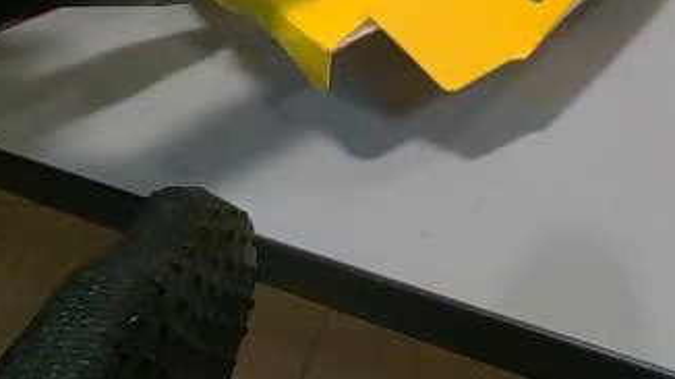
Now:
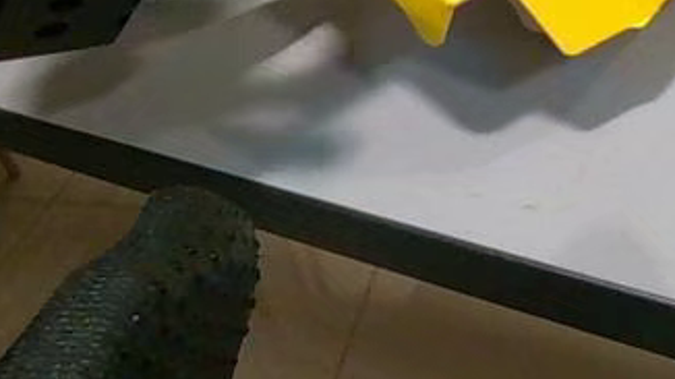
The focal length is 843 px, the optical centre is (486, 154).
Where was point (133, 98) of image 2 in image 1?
[45, 115]
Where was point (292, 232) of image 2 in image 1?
hidden
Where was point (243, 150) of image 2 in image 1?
[145, 170]
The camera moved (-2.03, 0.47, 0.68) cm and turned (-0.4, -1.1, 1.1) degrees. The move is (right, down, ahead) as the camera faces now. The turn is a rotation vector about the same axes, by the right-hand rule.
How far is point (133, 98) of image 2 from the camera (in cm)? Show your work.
Match in image 1: (45, 115)
Lens distortion: small
Without the rotation = (45, 115) rotated by (0.4, 1.1, -1.1) degrees = (65, 118)
Disparity in x = 65 - 133 = -68 px
Pixels from centre = 65 - 486 = -421 px
Depth = (focal length * move right - pixels from centre * move ahead) / disparity = (843 * (-2.03) - (-421) * 0.68) / (-68) = (-1711.29 - (-286.28)) / (-68) = -1425.01 / (-68) = 21.0 cm
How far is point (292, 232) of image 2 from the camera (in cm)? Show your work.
Match in image 1: hidden, so can't triangulate
Depth by eye ≈ 18.3 cm
